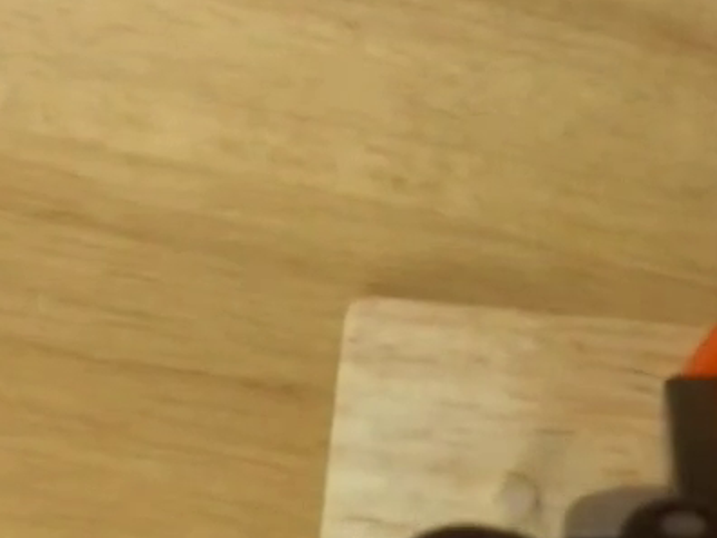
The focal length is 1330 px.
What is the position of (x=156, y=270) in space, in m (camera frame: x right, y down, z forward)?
(-0.030, 0.000, 0.212)

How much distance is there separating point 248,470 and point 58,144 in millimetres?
58

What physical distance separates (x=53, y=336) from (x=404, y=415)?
0.178ft

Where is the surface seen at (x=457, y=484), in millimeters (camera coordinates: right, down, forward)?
(15, 32, 197)

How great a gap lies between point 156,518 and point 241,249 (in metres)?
0.04

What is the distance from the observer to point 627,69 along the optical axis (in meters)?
0.21

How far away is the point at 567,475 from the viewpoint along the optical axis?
195 millimetres

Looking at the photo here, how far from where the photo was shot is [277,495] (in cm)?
20.5

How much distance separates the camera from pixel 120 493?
0.21 metres

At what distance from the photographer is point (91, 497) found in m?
0.21

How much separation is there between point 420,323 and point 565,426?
2.7 cm

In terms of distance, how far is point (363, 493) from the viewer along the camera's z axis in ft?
0.65

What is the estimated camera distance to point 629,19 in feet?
0.69

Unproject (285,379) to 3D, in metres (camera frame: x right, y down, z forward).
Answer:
(-0.010, 0.017, 0.207)

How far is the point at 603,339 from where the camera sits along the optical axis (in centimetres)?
19.8

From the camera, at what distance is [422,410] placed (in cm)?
19.9

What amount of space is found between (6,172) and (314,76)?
4.8 centimetres

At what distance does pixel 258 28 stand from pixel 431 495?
0.257 ft
